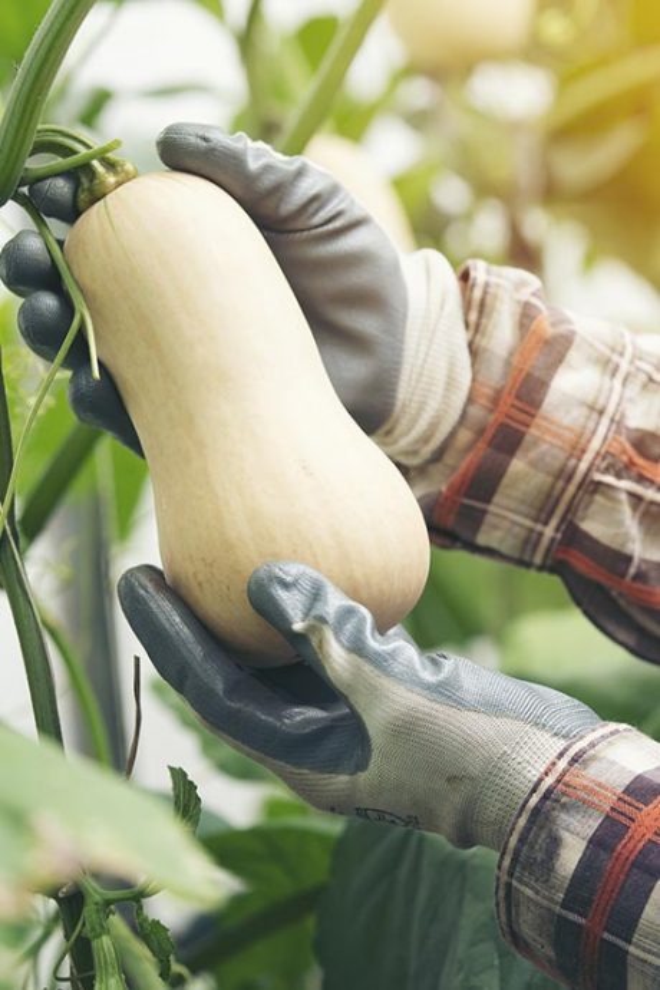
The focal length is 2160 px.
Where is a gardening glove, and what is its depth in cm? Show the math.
Location: (360, 710)
Opposite edges: (119, 599), (537, 779)
Size in pixels = sqrt((537 - 119)^2 + (779 - 599)^2) = 455 px
Physical size ≈ 18.6 cm
Distance from the camera = focal length * physical size / size in pixels = 2160 * 18.6 / 455 = 88.3 cm
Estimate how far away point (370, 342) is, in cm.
103.1
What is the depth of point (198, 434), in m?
0.90
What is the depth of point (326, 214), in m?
0.99
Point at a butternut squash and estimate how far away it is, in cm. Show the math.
Location: (238, 413)
Opposite edges: (122, 185), (380, 629)
Size in pixels = sqrt((380 - 122)^2 + (629 - 185)^2) = 514 px
Physical size ≈ 21.4 cm
Distance from the camera = focal length * physical size / size in pixels = 2160 * 21.4 / 514 = 89.9 cm
